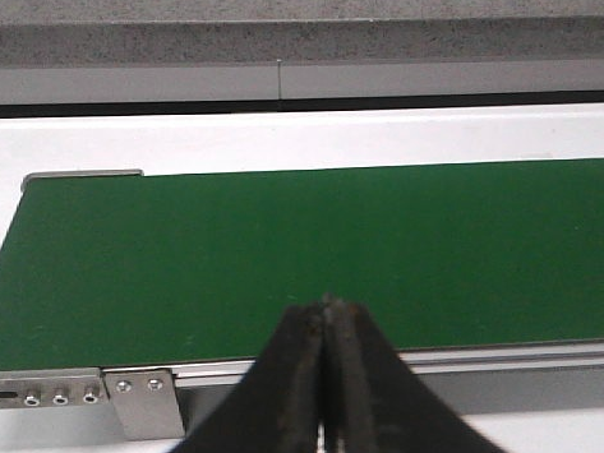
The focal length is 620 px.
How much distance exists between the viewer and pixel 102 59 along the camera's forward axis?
54.6 cm

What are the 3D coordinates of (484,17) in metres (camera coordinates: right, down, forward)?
(0.157, -0.180, 0.530)

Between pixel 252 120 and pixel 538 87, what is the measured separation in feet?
0.91

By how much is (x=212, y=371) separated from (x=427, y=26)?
356mm

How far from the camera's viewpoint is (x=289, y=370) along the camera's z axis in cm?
9.0

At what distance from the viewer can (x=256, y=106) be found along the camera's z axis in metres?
0.60

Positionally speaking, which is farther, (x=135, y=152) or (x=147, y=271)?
(x=135, y=152)

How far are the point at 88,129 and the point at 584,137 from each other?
0.45 m

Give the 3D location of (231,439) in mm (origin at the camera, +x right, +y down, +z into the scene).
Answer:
(-8, 24, 73)

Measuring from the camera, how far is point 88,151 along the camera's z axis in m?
0.56

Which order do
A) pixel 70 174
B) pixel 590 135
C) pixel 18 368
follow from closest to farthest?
1. pixel 18 368
2. pixel 70 174
3. pixel 590 135

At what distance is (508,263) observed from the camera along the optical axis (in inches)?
14.59

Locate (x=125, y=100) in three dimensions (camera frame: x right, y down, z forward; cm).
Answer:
(-16.6, -11.9, 59.2)

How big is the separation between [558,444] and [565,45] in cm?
35.4

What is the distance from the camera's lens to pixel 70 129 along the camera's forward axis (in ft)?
1.89

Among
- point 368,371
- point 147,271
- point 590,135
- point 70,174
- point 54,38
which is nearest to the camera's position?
point 368,371

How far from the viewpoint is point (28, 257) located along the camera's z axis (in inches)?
14.89

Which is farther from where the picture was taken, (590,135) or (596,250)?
(590,135)

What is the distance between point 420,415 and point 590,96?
61.6cm

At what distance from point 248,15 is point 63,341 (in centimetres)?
31.9

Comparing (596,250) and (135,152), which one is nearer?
(596,250)

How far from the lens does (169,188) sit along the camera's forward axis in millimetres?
421

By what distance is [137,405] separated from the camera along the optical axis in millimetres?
342
